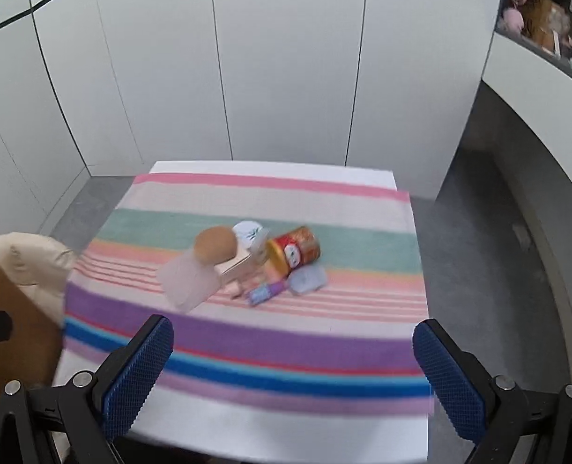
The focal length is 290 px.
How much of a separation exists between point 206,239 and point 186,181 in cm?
23.2

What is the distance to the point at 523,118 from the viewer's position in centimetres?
52.6

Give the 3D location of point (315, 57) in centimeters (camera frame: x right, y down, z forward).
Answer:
(9.4, -56.7, 81.1)

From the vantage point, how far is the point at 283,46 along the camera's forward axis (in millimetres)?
794

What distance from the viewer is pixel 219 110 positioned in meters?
1.01

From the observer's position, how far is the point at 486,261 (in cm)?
96.2

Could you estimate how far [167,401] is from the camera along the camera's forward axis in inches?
12.12

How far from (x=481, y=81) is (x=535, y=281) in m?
0.85

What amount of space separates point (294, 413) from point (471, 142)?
1822 mm

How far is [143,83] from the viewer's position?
928mm

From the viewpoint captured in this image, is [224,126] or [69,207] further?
[69,207]

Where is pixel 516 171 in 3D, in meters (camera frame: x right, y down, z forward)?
(1.275, -0.343, 1.205)

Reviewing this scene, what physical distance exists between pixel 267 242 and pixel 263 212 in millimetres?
113

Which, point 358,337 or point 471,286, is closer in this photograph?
point 358,337

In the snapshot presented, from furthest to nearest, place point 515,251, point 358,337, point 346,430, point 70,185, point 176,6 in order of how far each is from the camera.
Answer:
point 70,185 → point 515,251 → point 176,6 → point 358,337 → point 346,430

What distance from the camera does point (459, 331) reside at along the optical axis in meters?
0.79

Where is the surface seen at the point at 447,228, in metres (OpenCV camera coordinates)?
(0.671, -0.015, 1.074)

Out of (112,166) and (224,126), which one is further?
(112,166)

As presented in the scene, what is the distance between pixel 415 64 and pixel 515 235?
35.90 inches

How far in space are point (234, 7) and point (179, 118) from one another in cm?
50.8

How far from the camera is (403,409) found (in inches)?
11.66

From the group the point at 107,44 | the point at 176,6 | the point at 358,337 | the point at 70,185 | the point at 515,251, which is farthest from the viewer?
the point at 70,185

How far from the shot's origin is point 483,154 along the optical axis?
146.2cm
